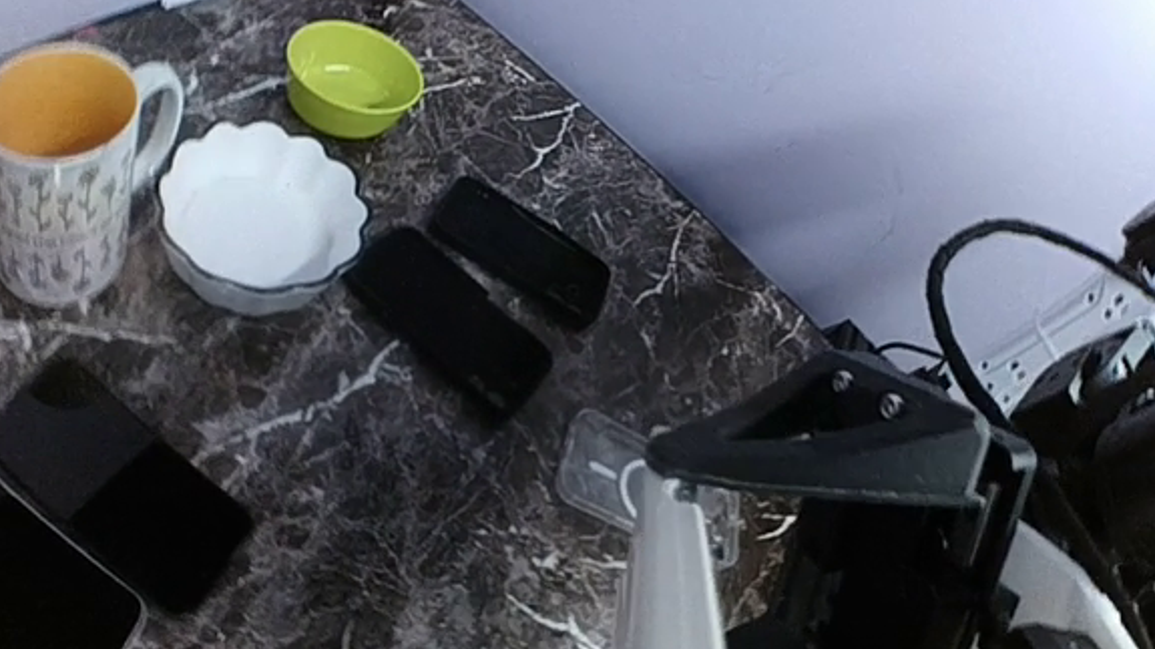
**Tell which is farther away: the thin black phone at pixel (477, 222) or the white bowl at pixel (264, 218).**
The thin black phone is further.

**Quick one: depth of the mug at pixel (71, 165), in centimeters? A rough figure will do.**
Estimated at 22 centimeters.

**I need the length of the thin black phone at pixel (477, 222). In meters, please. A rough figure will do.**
My estimate is 0.15 meters.

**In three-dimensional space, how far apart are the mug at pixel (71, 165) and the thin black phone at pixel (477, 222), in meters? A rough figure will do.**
That's roughly 0.32 meters.

